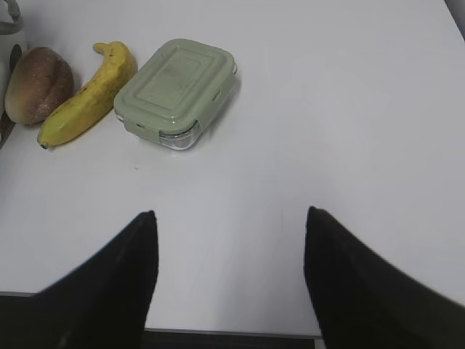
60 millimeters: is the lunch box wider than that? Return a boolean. True
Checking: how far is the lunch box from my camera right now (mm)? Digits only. 392
